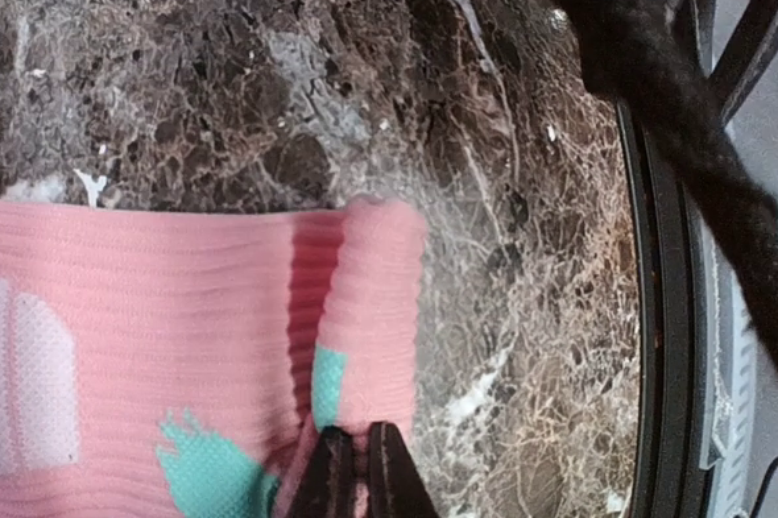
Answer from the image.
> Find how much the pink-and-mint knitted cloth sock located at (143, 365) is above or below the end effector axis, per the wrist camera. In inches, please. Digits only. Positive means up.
0.9
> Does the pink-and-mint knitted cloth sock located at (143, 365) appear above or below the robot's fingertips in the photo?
above
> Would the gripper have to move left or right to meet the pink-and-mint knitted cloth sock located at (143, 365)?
left
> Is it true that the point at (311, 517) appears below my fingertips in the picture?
yes
